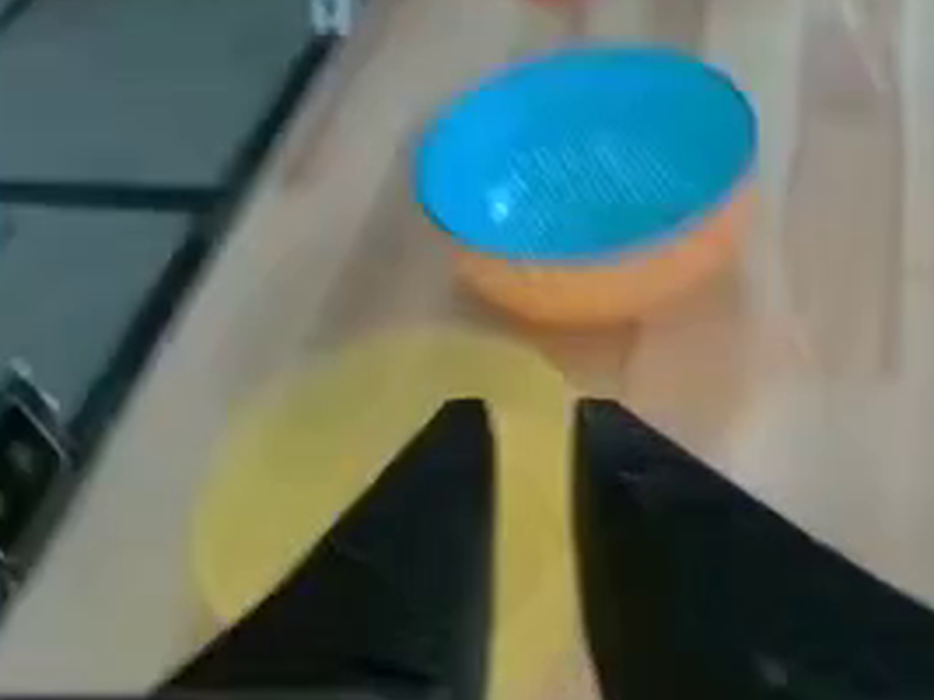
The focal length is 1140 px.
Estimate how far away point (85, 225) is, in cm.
220.1
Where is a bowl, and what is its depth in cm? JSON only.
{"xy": [585, 155], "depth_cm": 44.7}
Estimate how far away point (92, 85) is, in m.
2.614
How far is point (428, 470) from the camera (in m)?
0.087
